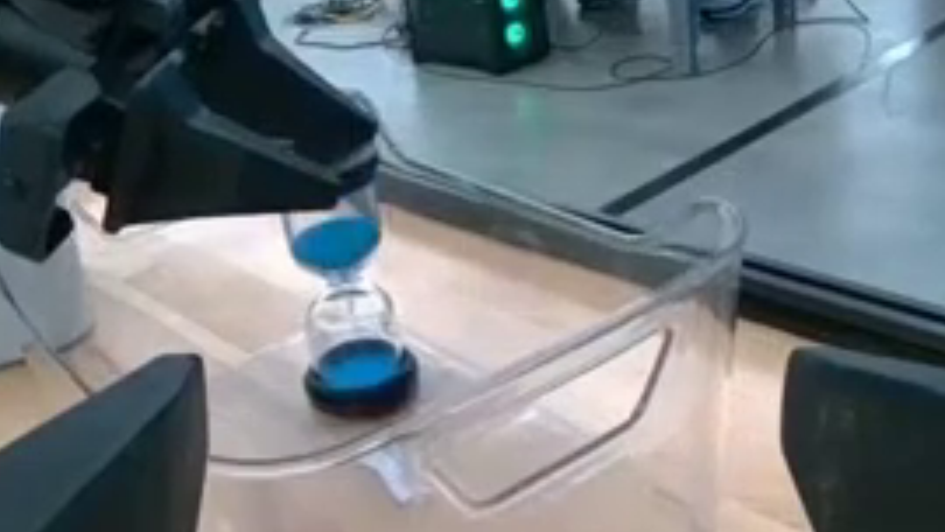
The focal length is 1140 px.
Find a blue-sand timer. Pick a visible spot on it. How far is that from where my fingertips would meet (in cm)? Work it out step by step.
Where the fingertips would meet: pixel (513, 406), depth ~ 10.9 cm
Blue-sand timer: pixel (362, 372), depth ~ 45.3 cm
Forward = object depth - fingertip depth = 45.3 - 10.9 = 34.4 cm
Right of the fingertips ~ -2.7 cm
Down from the fingertips ~ 4.5 cm
Straight-line distance = sqrt(forward**2 + right**2 + down**2) = sqrt(34.4**2 + (-2.7)**2 + 4.5**2) = 34.8 cm
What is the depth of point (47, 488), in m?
0.07
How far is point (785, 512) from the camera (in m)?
0.36
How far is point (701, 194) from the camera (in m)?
2.60
